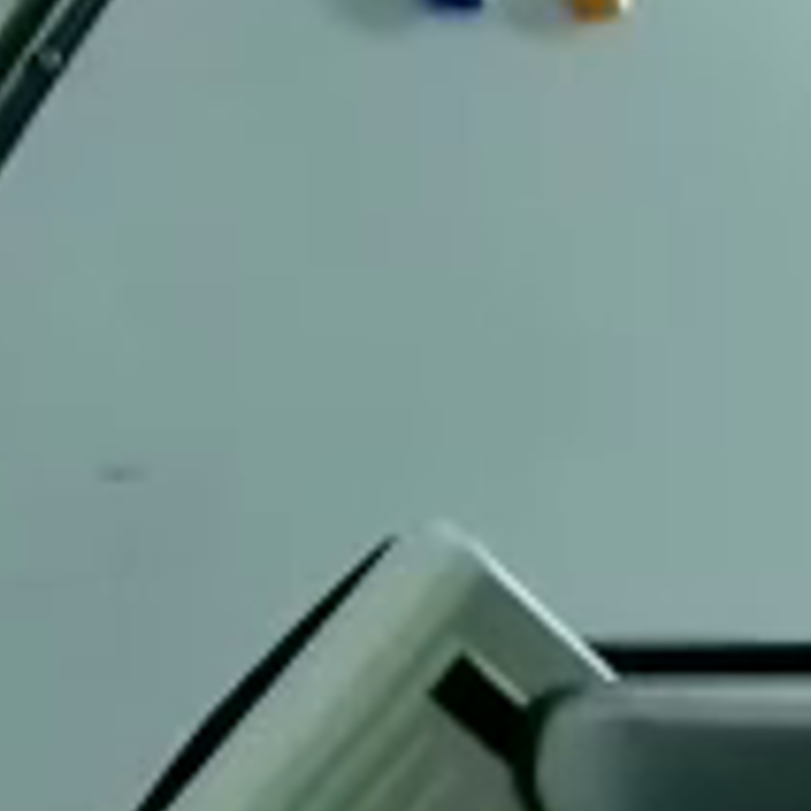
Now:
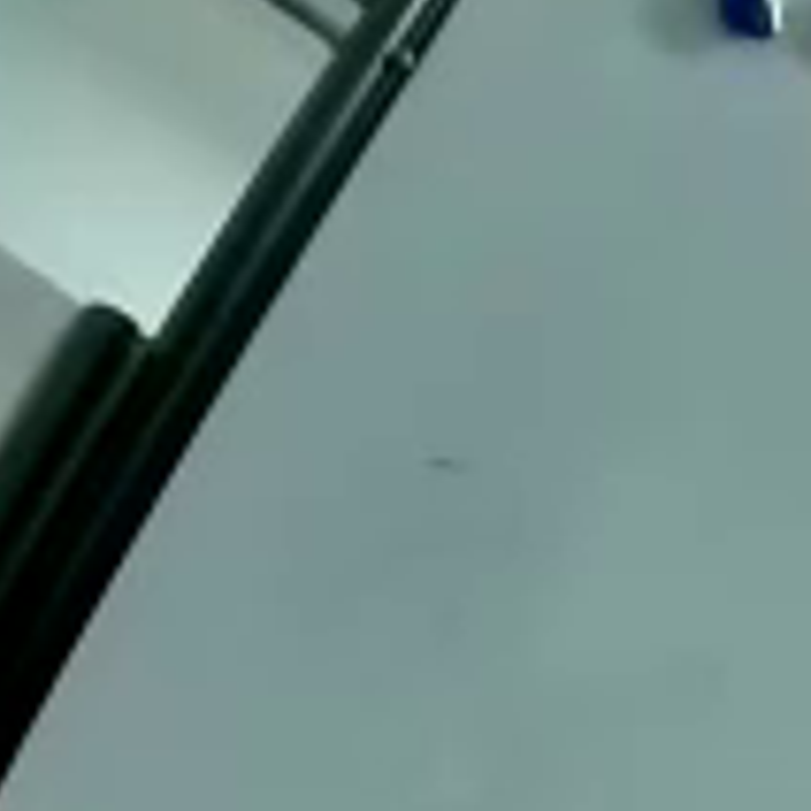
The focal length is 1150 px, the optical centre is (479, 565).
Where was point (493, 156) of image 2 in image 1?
[160, 147]
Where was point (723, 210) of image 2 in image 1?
[437, 184]
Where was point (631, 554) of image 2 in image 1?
[352, 553]
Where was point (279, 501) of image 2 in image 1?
out of view
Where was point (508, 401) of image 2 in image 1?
[192, 400]
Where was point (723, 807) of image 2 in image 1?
out of view
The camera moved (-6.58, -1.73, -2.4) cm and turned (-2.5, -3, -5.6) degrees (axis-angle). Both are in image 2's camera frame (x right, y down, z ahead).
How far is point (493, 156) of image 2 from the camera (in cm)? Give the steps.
Same point in image 1: (160, 147)
Lens distortion: too large to triangulate
Estimated depth ≈ 33.3 cm
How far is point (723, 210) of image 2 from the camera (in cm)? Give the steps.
Same point in image 1: (437, 184)
Lens distortion: too large to triangulate
Estimated depth ≈ 38.2 cm
